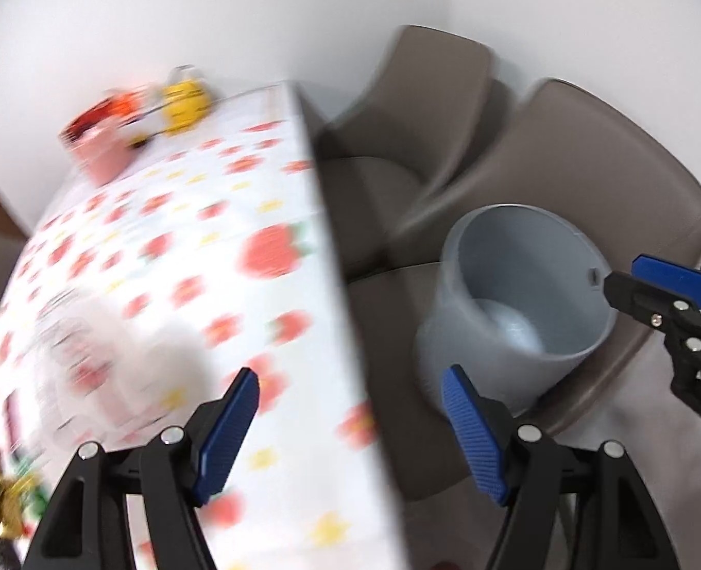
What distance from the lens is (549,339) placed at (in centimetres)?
47.6

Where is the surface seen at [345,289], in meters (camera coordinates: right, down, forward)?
(-0.010, 0.010, 0.674)

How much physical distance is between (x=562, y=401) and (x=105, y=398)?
0.581 meters

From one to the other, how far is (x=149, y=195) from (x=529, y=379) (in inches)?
25.71

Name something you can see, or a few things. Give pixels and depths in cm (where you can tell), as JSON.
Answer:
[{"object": "blurred clear plastic wrapper", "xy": [86, 365]}, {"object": "table", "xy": [292, 473], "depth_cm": 21.6}]

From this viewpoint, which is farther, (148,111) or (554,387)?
(148,111)

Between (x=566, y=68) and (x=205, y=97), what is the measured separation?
831 mm

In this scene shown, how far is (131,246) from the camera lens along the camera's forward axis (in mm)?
402

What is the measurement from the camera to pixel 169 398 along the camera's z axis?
10.24 inches

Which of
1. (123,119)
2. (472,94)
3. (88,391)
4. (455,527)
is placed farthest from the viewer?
(455,527)

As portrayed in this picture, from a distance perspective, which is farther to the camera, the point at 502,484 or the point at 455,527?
the point at 455,527

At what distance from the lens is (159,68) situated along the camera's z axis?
615mm

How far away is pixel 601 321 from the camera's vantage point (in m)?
0.296

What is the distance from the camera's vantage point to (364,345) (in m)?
0.586

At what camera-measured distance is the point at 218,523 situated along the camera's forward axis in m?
0.190

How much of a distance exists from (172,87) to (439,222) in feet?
2.410

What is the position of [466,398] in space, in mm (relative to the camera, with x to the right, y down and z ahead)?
(38, 37, 93)

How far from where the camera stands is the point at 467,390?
9.5 centimetres
